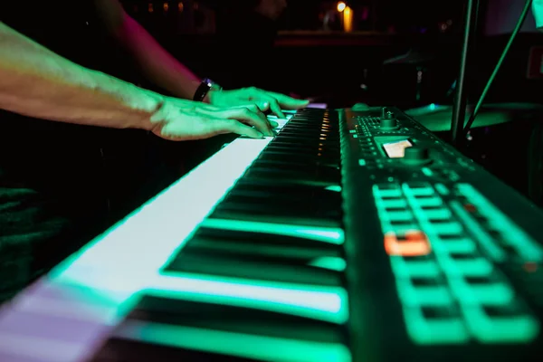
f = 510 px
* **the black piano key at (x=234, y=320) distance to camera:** 20.5cm
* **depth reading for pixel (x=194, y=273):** 23.0cm
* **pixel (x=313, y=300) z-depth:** 21.7cm
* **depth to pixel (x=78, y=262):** 23.8cm
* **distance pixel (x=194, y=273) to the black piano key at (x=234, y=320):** 3.5cm
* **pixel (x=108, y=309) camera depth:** 21.0cm
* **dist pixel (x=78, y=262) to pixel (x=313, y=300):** 11.1cm
